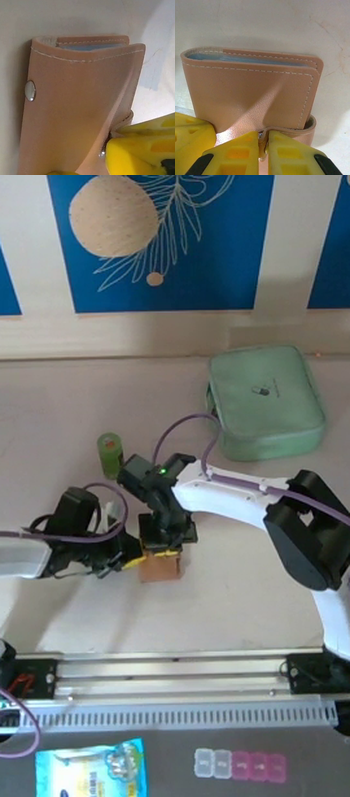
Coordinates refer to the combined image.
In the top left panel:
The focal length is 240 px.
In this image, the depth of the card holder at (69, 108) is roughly 3.1 inches.
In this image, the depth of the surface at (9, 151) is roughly 3.3 inches.
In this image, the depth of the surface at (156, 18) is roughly 6.9 inches.
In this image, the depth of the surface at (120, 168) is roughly 4.0 inches.
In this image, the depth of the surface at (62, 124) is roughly 3.1 inches.
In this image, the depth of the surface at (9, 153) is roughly 3.3 inches.
